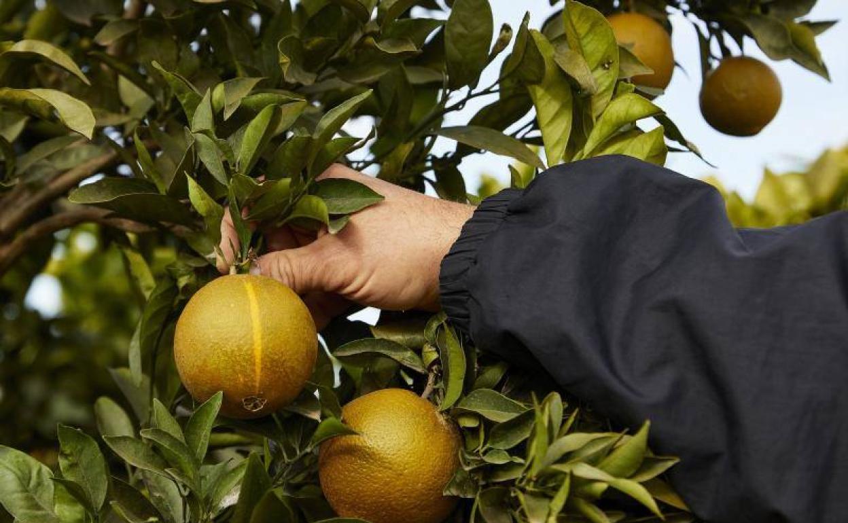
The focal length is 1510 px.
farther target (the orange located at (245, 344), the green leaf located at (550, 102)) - the green leaf
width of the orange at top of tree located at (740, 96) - 7.2 cm
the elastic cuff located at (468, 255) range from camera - 99.3 cm
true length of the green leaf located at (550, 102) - 9.3 cm
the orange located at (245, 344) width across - 8.7 cm
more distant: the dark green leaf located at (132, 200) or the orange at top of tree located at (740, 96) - the orange at top of tree
